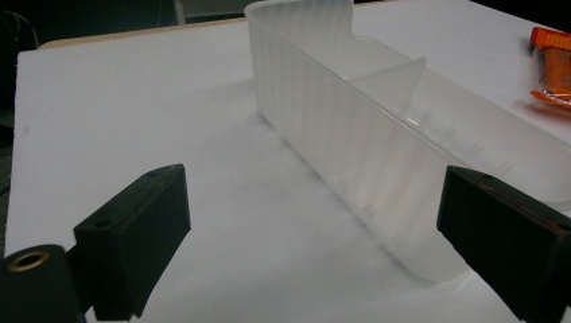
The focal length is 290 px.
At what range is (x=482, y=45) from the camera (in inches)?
17.73

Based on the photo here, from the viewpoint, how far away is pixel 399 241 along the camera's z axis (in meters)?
0.17

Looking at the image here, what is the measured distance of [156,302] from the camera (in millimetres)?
158

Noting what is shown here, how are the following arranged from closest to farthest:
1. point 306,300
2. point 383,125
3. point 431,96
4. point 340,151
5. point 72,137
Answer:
point 383,125
point 306,300
point 340,151
point 72,137
point 431,96

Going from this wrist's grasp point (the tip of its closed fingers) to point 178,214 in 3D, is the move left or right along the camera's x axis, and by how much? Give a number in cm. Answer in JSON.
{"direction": "left", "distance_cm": 4.1}

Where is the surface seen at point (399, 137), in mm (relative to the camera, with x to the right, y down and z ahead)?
(54, -11, 138)

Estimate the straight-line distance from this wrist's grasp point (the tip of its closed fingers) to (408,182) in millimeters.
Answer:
61

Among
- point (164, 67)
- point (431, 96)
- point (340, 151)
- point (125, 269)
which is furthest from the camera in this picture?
point (164, 67)

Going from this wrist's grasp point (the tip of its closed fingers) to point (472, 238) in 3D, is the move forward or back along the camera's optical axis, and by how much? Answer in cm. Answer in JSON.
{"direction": "back", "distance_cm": 3.0}

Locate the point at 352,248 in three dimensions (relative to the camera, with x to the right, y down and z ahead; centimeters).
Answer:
(4.3, 5.6, 18.9)

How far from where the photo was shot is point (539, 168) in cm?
21.1

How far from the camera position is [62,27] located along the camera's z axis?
58.37 inches

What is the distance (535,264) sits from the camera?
6.4 cm

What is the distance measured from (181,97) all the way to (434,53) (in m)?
0.35

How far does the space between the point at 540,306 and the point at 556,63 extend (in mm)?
452

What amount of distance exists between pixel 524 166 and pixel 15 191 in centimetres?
36.8

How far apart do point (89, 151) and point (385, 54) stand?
0.941 ft

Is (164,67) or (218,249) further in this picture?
(164,67)

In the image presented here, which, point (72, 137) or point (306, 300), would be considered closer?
point (306, 300)

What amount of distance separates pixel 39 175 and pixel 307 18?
9.93 inches

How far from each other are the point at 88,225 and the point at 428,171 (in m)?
0.13

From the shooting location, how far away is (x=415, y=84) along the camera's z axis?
274 mm

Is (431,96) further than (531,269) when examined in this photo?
Yes

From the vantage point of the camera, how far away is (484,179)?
8.4cm

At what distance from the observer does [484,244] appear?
0.08 m

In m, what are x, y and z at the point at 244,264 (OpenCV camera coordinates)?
(-0.025, 0.062, 0.177)

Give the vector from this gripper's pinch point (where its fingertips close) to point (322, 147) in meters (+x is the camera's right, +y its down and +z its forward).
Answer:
(0.016, -0.018, 0.092)
